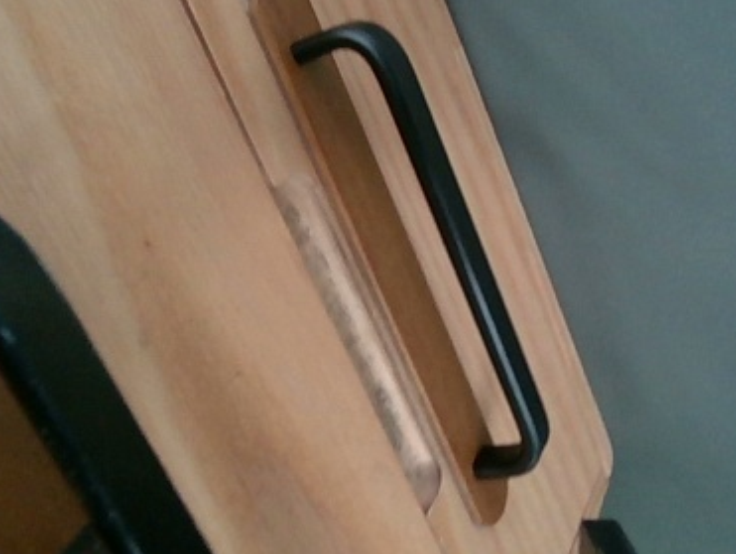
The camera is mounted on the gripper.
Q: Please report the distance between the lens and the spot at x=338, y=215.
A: 24.4 centimetres
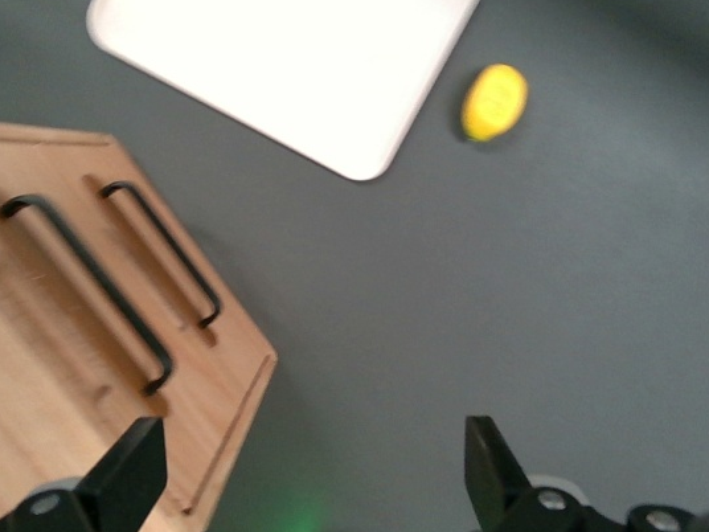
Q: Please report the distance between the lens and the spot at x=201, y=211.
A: 61.9 centimetres
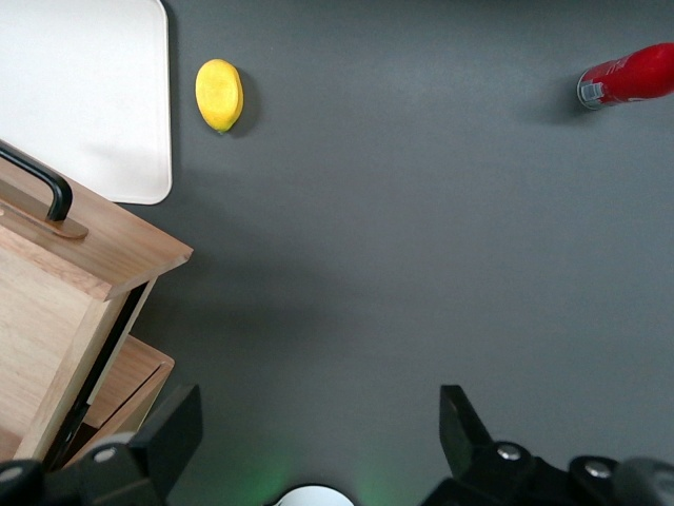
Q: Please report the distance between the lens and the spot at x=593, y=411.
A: 62.8 centimetres
